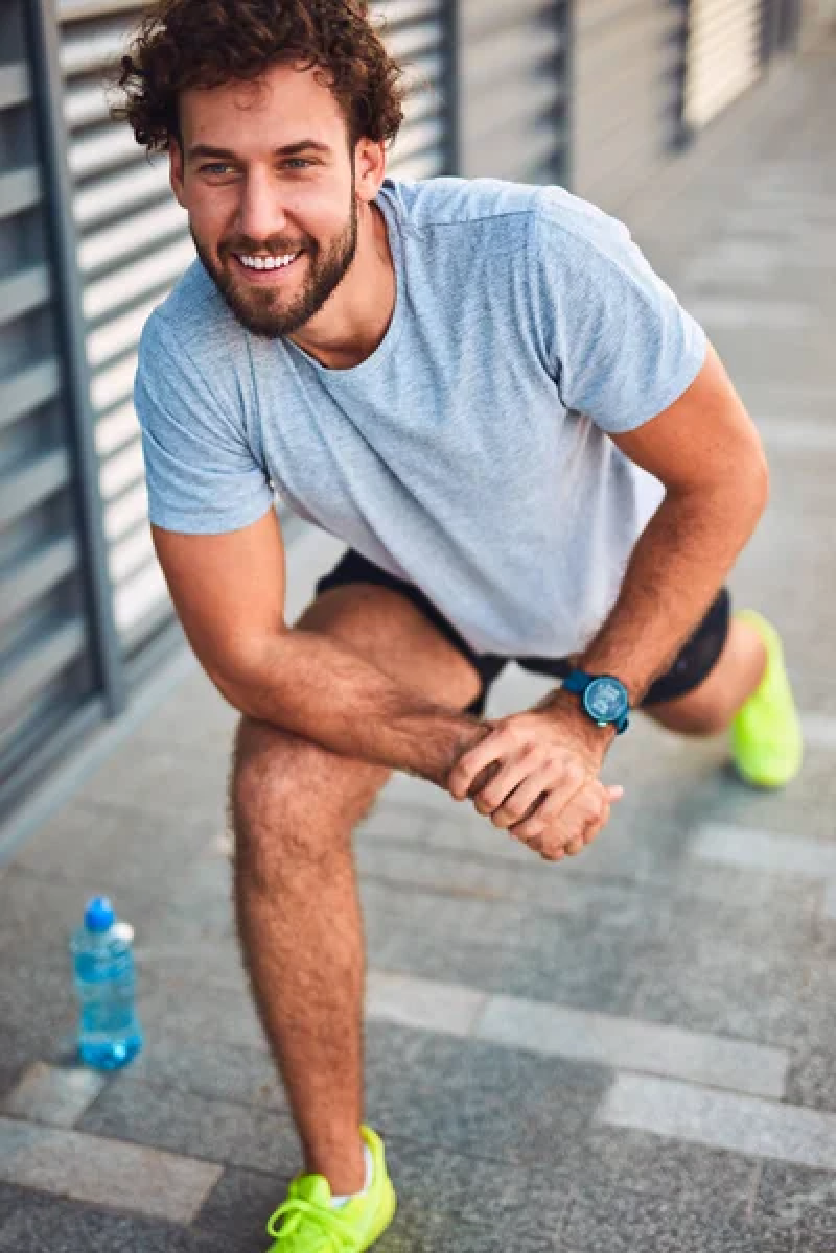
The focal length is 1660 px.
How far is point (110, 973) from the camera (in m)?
2.992
